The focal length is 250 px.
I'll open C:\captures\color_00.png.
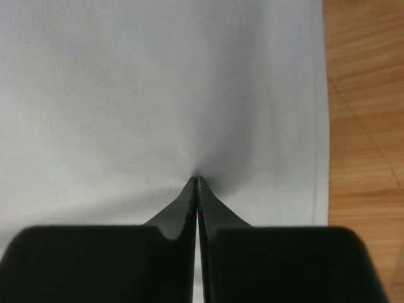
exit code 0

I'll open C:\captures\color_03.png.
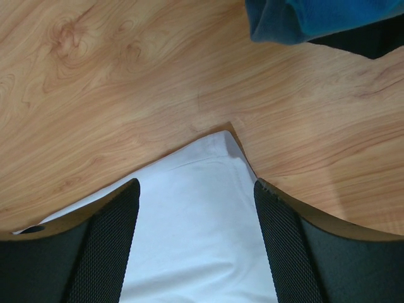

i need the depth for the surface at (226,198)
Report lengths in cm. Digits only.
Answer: 23.3
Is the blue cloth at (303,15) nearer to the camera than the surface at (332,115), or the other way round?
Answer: blue cloth at (303,15)
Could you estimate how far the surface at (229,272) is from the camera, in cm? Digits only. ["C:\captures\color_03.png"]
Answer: 28.5
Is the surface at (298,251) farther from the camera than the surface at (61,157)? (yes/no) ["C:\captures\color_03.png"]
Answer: No.
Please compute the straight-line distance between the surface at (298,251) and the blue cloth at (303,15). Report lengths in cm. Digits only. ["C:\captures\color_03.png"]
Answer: 7.6
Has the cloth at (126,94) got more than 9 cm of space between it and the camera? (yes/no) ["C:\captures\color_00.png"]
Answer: Yes.
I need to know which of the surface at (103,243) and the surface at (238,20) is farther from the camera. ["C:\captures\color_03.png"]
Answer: surface at (238,20)
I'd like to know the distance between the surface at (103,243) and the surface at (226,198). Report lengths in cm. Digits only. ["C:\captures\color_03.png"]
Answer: 15.5
